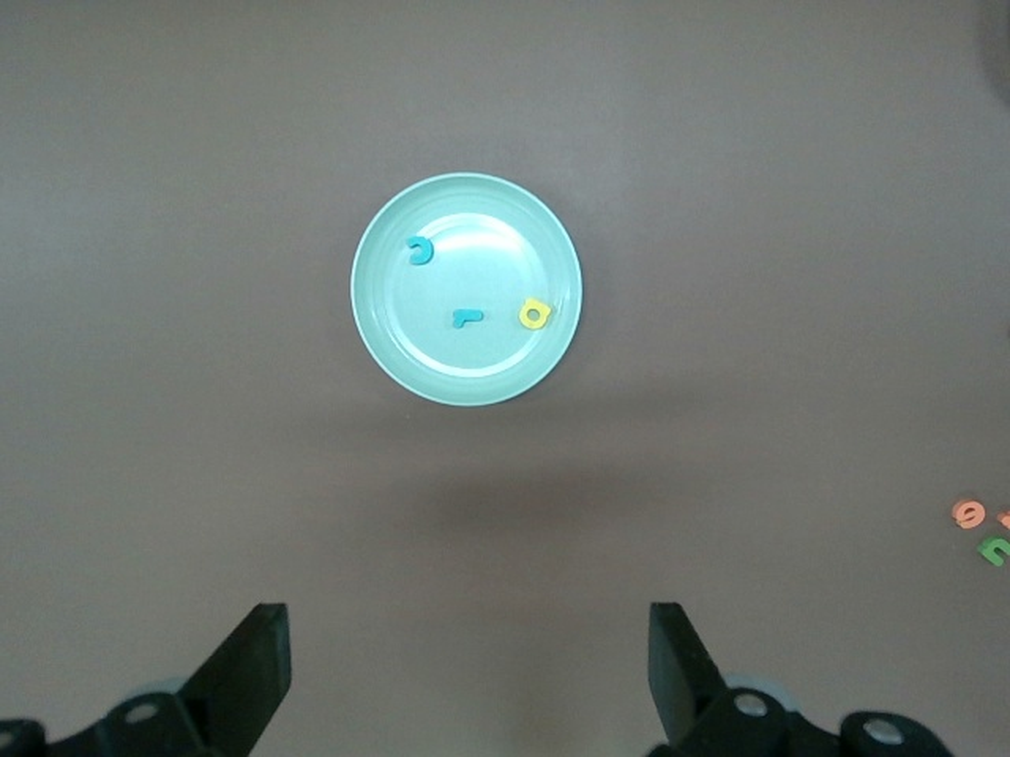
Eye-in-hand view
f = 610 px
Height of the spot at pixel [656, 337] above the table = 0.0 centimetres.
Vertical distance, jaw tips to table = 40.1 centimetres.
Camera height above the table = 55.3 centimetres.
